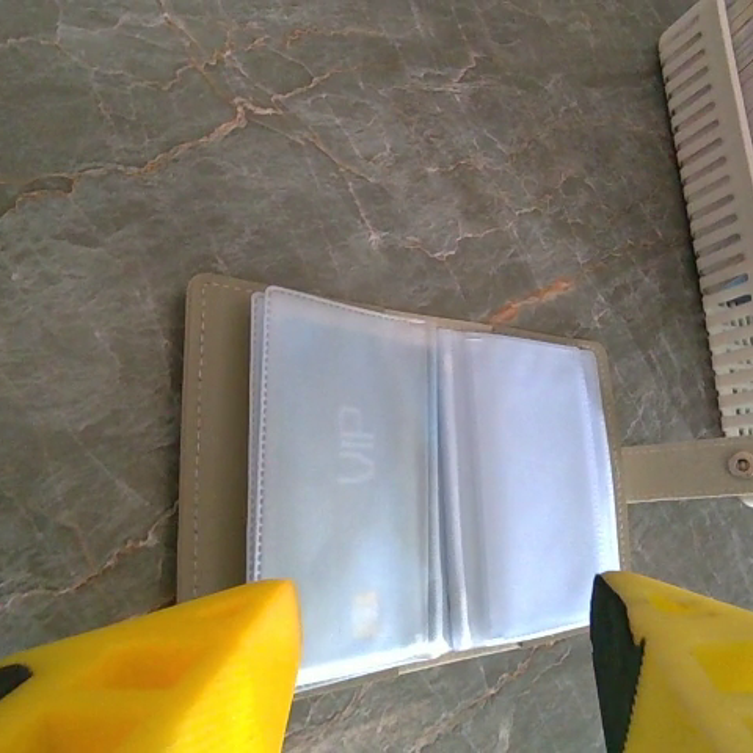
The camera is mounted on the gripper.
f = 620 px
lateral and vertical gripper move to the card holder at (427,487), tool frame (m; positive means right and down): -0.004, 0.033
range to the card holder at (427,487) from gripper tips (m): 0.083
